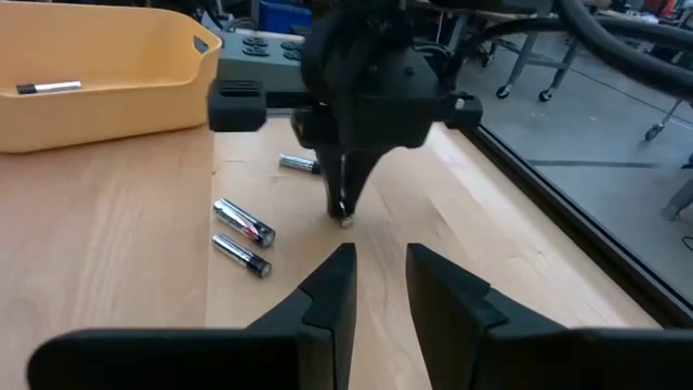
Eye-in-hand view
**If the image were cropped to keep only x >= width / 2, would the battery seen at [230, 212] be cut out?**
yes

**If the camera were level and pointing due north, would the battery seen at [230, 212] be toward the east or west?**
west

